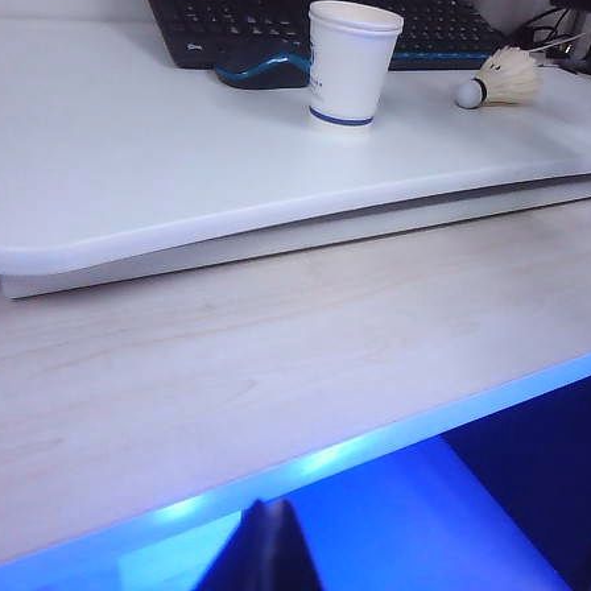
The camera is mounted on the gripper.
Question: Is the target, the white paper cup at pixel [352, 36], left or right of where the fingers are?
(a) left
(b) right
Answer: b

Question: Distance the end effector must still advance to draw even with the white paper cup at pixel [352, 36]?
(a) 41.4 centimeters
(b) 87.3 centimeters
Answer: a

